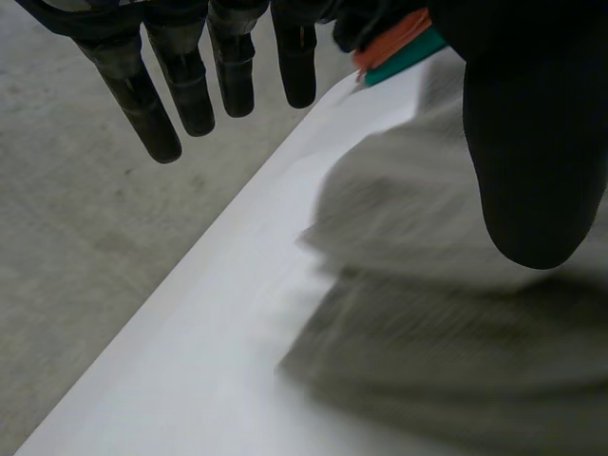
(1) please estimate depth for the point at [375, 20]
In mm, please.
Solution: 523 millimetres
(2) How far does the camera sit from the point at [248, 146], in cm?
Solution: 77.1 centimetres
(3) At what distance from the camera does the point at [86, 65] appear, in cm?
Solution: 60.3 centimetres
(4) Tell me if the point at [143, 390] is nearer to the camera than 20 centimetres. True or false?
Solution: False
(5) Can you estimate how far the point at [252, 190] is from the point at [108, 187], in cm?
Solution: 23.7 centimetres
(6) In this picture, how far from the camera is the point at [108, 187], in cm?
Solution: 60.9 centimetres
